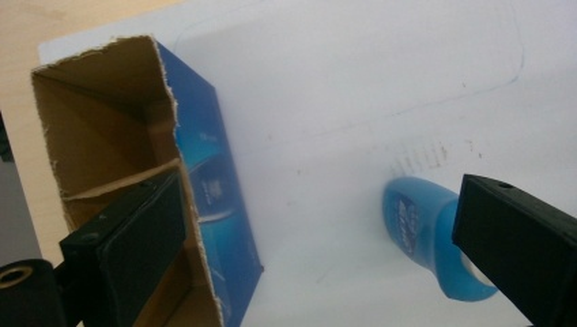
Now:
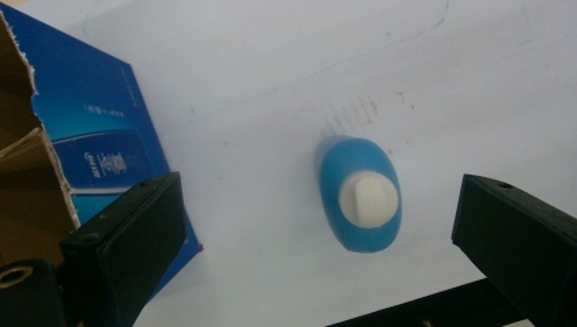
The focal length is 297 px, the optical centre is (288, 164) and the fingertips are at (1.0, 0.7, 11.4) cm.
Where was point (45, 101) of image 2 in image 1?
[182, 132]
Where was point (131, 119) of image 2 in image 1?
[219, 142]
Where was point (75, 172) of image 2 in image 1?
[199, 200]
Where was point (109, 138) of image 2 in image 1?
[211, 163]
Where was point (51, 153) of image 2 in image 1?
[187, 182]
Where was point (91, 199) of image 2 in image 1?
[208, 227]
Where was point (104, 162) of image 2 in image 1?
[211, 189]
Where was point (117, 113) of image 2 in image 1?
[213, 138]
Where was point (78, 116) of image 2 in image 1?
[197, 144]
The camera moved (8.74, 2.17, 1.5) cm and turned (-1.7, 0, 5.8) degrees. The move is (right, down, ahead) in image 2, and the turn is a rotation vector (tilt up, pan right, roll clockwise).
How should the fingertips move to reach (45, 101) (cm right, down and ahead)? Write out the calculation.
Match in image 1: (182, 132)
Lens distortion: small
Without the rotation = (182, 132) rotated by (1.7, 0, -5.8) degrees = (179, 134)
Parallax in x = 179 - 45 = 134 px
Pixels from centre = 179 - 288 = -109 px
Depth = (focal length * move right - pixels from centre * move ahead) / parallax = (297 * 8.74 - (-109) * 1.5) / 134 = (2595.78 - (-163.5)) / 134 = 2759.28 / 134 = 20.6 cm
Right of the camera: about -17.1 cm
Down from the camera: about -4.4 cm
Offset = (right, down, depth) - fingertips = (-17.1, -4.4, 20.6) - (1.0, 0.7, 11.4) = (-18.1, -5.1, 9.2) cm
Between the fingers? no
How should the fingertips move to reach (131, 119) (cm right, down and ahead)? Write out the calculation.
Match in image 1: (219, 142)
Lens distortion: small
Without the rotation = (219, 142) rotated by (1.7, 0, -5.8) degrees = (217, 140)
Parallax in x = 217 - 131 = 86 px
Pixels from centre = 217 - 288 = -71 px
Depth = (focal length * move right - pixels from centre * move ahead) / parallax = (297 * 8.74 - (-71) * 1.5) / 86 = (2595.78 - (-106.5)) / 86 = 2702.28 / 86 = 31.4 cm
Right of the camera: about -16.8 cm
Down from the camera: about -4.8 cm
Offset = (right, down, depth) - fingertips = (-16.8, -4.8, 31.4) - (1.0, 0.7, 11.4) = (-17.8, -5.5, 20.0) cm
Between the fingers? no
